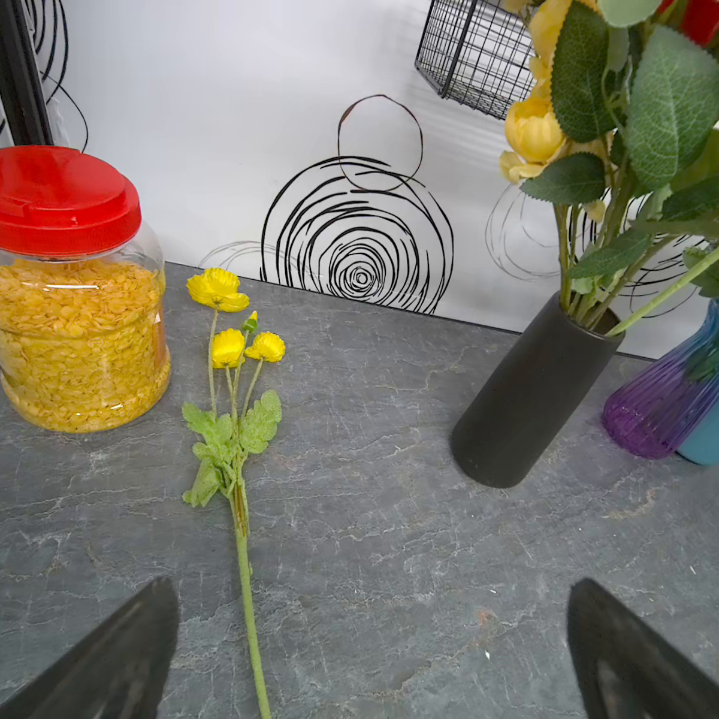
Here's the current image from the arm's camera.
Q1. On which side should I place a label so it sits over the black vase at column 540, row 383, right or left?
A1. right

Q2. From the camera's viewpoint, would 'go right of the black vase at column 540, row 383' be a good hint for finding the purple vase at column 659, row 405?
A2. yes

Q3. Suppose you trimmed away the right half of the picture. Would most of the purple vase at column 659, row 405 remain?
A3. no

